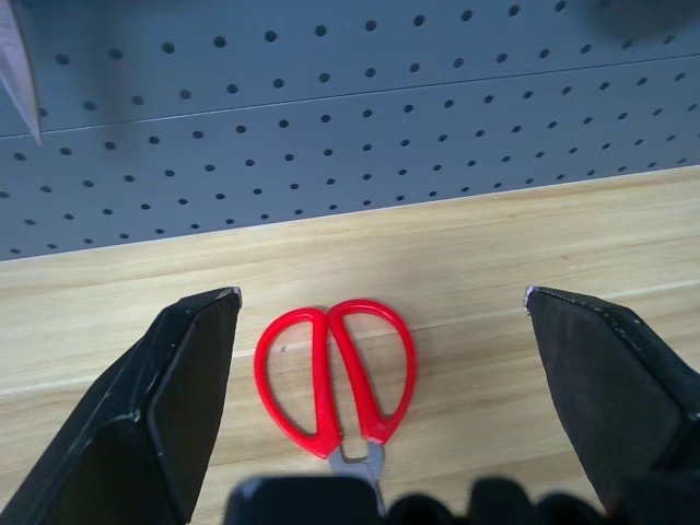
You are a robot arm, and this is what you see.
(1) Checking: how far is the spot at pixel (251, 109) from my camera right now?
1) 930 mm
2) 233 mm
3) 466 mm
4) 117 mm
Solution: 2) 233 mm
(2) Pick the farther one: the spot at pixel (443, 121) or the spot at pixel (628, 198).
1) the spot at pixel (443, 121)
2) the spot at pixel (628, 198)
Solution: 2) the spot at pixel (628, 198)
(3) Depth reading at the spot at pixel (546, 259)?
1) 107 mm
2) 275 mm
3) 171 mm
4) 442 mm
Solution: 2) 275 mm
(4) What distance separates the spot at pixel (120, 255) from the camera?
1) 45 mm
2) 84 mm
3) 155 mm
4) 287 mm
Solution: 4) 287 mm
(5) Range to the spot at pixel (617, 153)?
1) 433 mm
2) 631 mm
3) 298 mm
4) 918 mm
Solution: 3) 298 mm
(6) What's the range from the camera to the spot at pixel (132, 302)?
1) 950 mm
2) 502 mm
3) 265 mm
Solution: 3) 265 mm
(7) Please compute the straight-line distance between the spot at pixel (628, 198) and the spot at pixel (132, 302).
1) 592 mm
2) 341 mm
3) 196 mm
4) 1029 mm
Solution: 2) 341 mm
